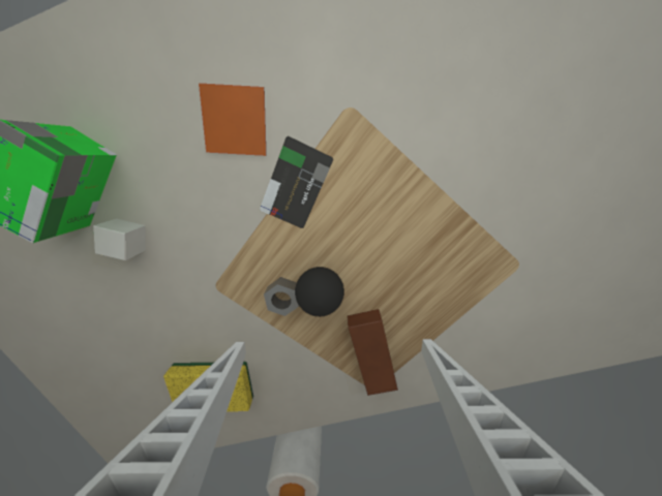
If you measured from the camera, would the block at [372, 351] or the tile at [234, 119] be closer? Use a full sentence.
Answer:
Between the block at [372, 351] and the tile at [234, 119], the lens is nearest to the tile.
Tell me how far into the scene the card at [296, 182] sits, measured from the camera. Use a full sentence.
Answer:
Seen from the camera, the card at [296, 182] lies at a depth of 28.1 cm.
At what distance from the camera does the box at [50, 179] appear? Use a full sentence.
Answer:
The distance between the lens and the box at [50, 179] is 22.4 cm.
